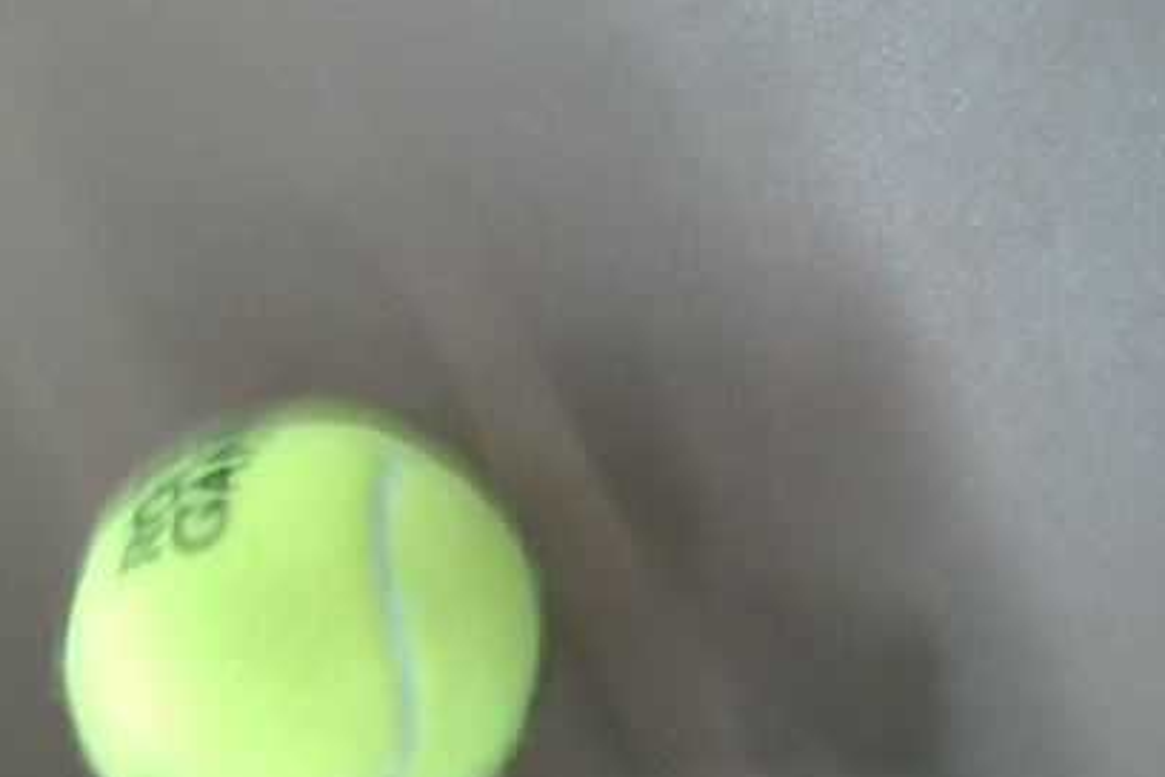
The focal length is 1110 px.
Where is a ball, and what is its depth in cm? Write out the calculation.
Position in the image: (304, 632)
Endpoints: (67, 642), (538, 642)
Size in the image = 538 - 67 = 471 px
Physical size ≈ 6.5 cm
Depth = focal length × physical size / size in the image = 1110 × 6.5 / 471 = 15.3 cm
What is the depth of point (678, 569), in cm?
18.6
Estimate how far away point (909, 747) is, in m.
0.184
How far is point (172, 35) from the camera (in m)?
0.186
